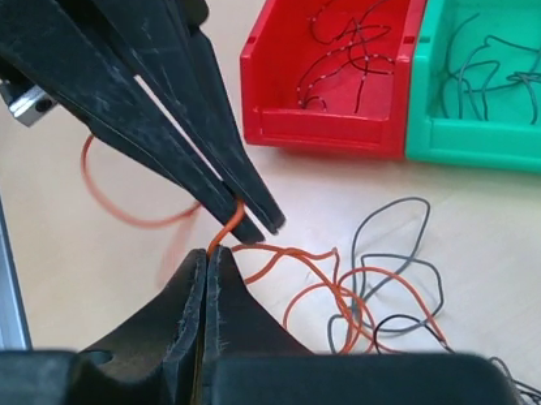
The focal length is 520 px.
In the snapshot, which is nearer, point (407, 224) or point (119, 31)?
point (119, 31)

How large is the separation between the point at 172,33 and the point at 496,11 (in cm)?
38.3

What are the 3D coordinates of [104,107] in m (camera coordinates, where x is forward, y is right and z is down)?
(0.122, -0.040, -0.023)

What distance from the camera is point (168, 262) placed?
0.387m

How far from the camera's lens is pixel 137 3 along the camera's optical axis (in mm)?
115

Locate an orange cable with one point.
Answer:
[224,229]

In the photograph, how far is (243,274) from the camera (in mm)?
367

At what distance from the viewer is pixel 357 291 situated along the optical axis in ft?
1.117

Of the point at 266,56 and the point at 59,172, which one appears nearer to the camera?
the point at 266,56

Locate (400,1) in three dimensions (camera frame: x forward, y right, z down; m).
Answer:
(0.442, 0.110, -0.171)

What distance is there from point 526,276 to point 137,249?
0.885 ft

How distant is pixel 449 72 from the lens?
1.332 feet

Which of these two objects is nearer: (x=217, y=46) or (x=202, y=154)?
(x=202, y=154)

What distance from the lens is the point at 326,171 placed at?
1.291 ft

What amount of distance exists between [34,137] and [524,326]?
1.495ft

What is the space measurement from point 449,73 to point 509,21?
0.222 ft

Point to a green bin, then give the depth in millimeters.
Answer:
[514, 47], 403 millimeters

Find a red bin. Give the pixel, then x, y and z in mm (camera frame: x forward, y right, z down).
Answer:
[331, 47], at (454, 53, -136)

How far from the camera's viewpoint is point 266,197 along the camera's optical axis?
0.498ft

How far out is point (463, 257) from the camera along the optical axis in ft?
1.097
